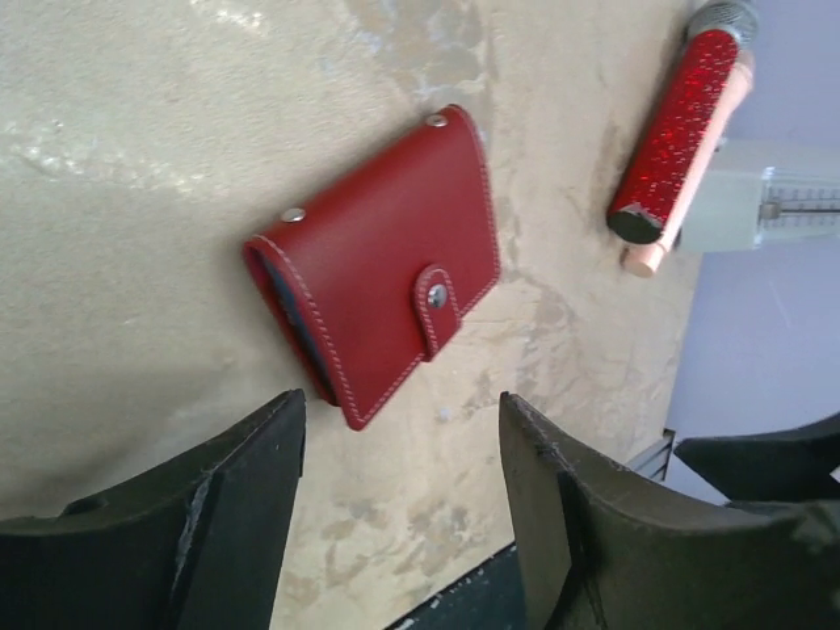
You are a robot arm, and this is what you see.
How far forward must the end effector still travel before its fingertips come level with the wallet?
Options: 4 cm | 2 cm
4 cm
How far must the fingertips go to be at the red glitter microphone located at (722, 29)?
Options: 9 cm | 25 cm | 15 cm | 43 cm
43 cm
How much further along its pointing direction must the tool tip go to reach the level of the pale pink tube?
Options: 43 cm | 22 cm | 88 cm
22 cm
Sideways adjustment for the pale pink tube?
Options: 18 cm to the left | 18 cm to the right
18 cm to the right
